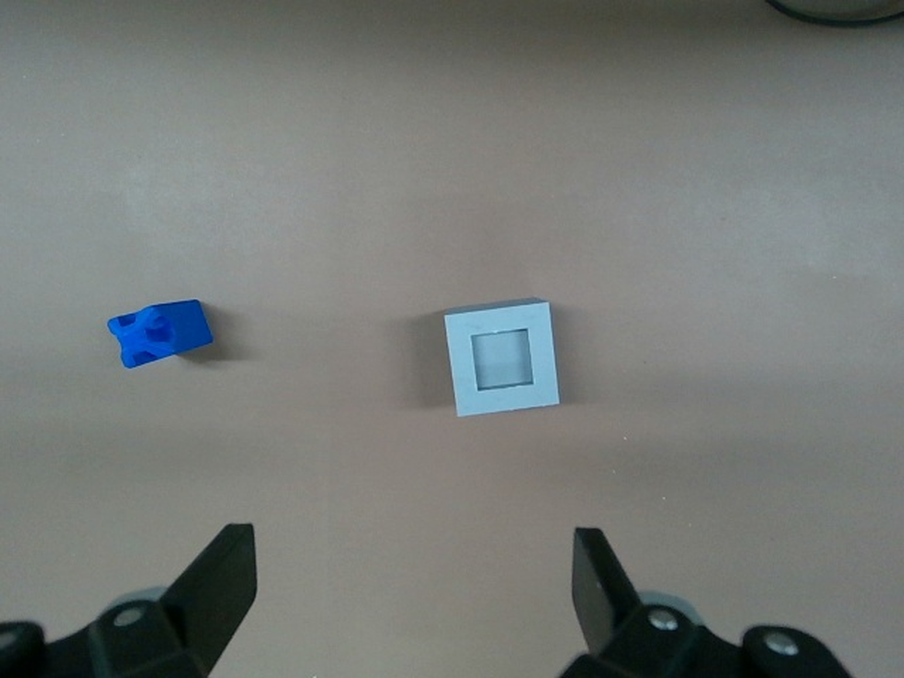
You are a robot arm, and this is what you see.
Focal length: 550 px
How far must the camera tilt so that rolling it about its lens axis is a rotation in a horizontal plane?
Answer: ~7 deg.
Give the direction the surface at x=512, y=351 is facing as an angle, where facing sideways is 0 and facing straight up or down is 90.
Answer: ~86 deg.
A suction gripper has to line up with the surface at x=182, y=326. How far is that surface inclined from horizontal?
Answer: ~90 deg.
